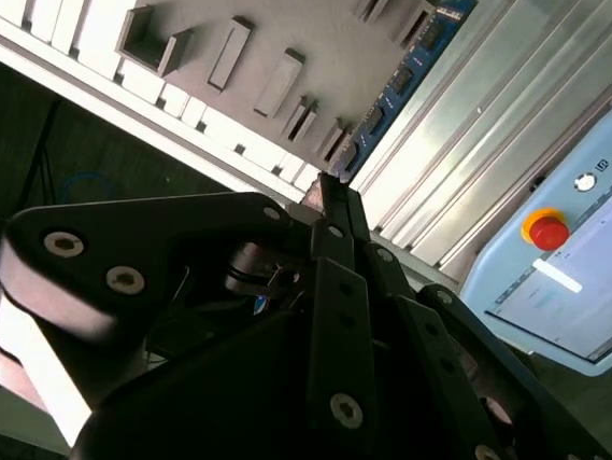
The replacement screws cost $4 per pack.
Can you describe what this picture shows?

A black robot gripper reaches toward a blue circuit board with black chips beside a grey plate, with metal rails and a light blue control panel nearby.

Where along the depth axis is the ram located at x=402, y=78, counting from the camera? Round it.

about 17 cm

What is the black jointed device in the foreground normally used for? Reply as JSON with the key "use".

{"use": "gripping and holding objects"}

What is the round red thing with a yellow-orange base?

It is an emergency stop button.

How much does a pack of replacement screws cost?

$4 per pack

